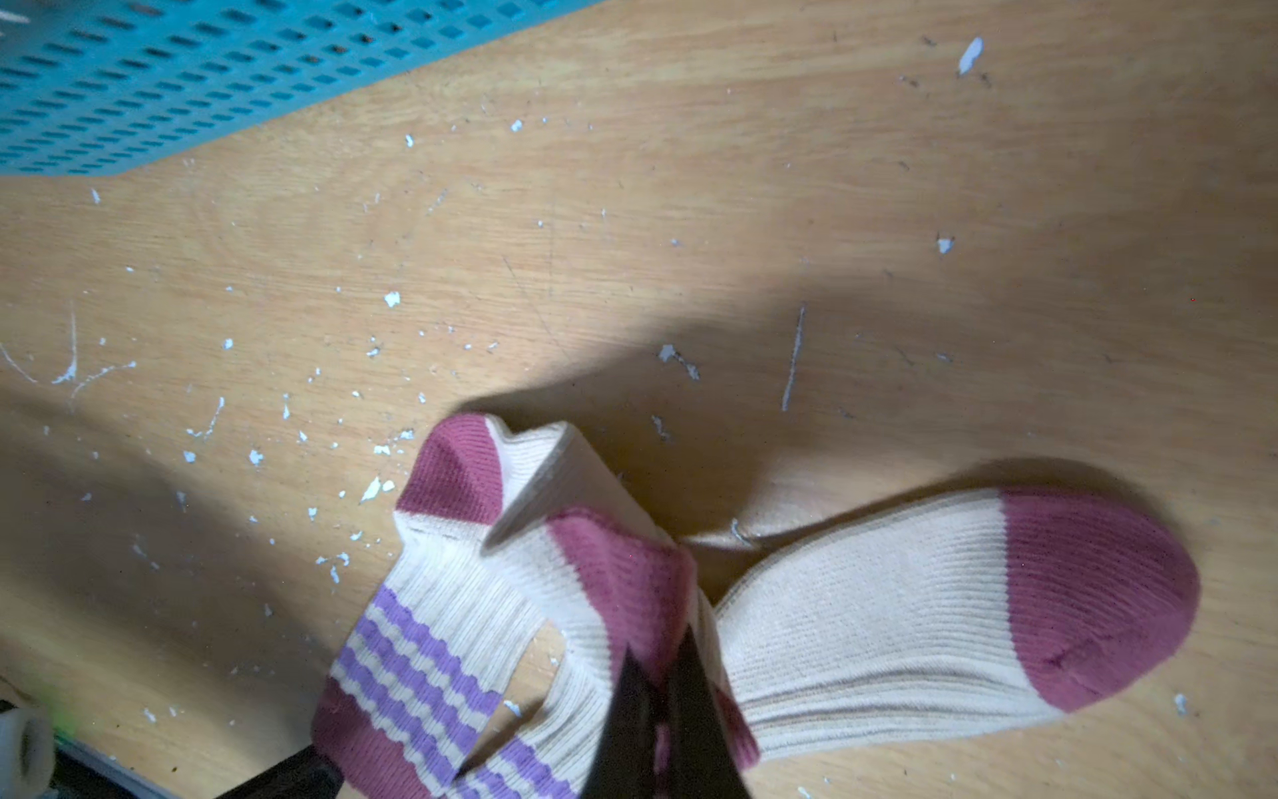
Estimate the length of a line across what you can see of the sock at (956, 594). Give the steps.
Physical size ≈ 6.7 cm
Edges: (939, 498), (981, 733)
Size in the image = sqrt((981 - 939)^2 + (733 - 498)^2) = 239 px
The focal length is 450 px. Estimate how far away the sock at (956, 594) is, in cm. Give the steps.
Depth = focal length * physical size / size in the image = 450 * 6.7 / 239 = 12.6 cm
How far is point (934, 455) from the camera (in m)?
0.134
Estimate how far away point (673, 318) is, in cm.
15.0
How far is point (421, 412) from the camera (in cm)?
18.6
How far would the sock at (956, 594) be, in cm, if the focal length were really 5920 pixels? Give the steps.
Depth = focal length * physical size / size in the image = 5920 * 6.7 / 239 = 166.0 cm
